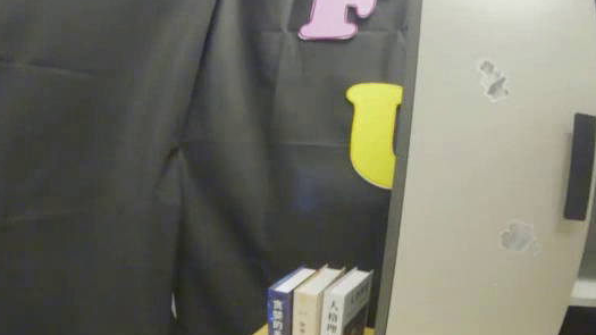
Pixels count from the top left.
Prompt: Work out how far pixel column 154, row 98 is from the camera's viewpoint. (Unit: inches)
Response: 40.3 in

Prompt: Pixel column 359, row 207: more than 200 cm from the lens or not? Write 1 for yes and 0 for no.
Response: 0

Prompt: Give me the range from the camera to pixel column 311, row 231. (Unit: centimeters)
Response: 103.0 cm

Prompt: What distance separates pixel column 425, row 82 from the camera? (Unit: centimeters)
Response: 46.2 cm

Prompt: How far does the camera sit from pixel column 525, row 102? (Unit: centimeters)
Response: 40.4 cm

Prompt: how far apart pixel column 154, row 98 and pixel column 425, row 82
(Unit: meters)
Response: 0.831 m

